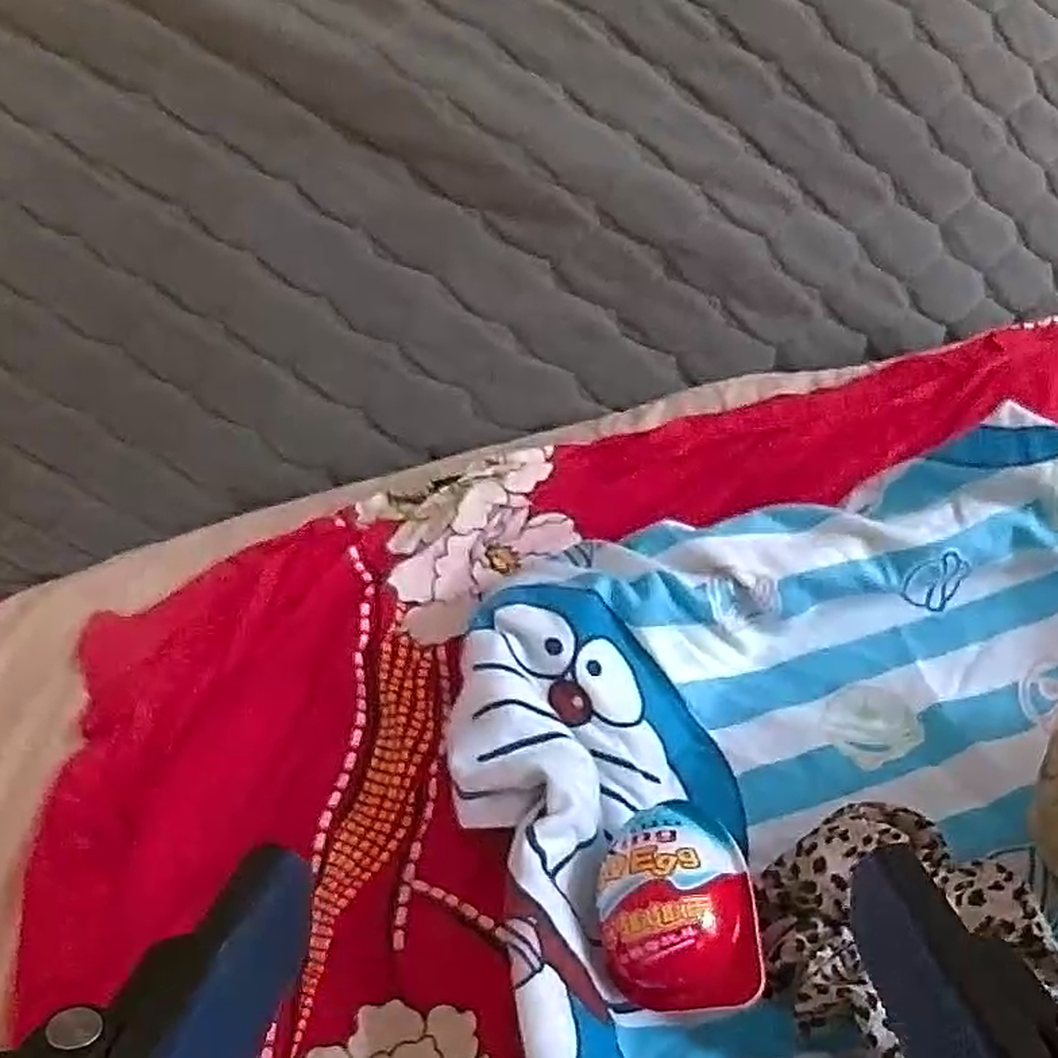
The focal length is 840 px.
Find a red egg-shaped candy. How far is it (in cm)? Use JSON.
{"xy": [682, 914], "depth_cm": 22.6}
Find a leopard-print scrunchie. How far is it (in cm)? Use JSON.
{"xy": [823, 879], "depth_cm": 24.0}
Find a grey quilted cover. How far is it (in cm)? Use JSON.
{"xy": [536, 109], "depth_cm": 39.8}
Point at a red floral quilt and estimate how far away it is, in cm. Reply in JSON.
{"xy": [196, 786], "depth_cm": 32.6}
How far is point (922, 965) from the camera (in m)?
0.088
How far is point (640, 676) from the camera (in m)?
0.318
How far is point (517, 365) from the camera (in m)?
0.487
